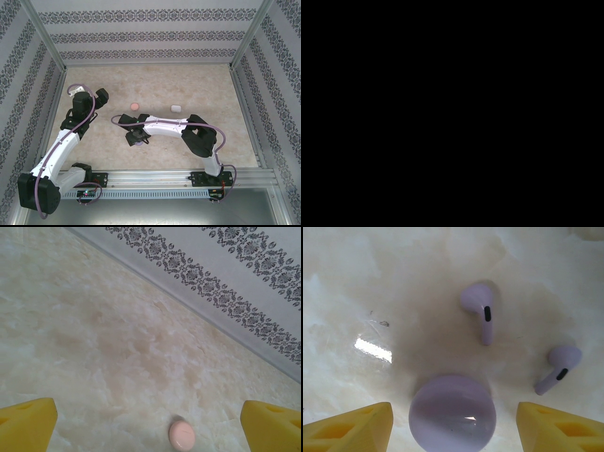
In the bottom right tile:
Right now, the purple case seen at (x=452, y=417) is 0.6 centimeters from the gripper tips.
